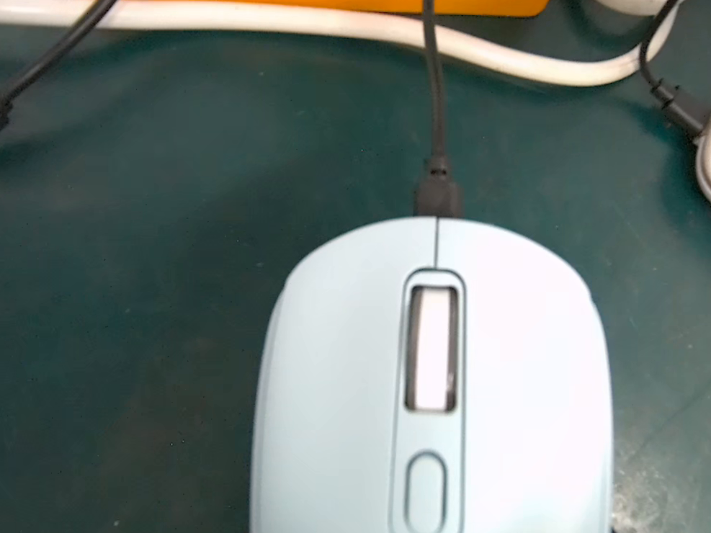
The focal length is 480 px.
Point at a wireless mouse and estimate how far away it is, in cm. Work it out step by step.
Pixel: (433, 419)
Opposite edges: (253, 467), (611, 467)
Size in pixels = 611 − 253 = 358 px
Actual size ≈ 5.4 cm
Depth = focal length × actual size / size in pixels = 480 × 5.4 / 358 = 7.2 cm
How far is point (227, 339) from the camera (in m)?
0.135
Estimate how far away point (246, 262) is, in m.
0.140
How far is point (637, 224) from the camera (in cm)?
16.7
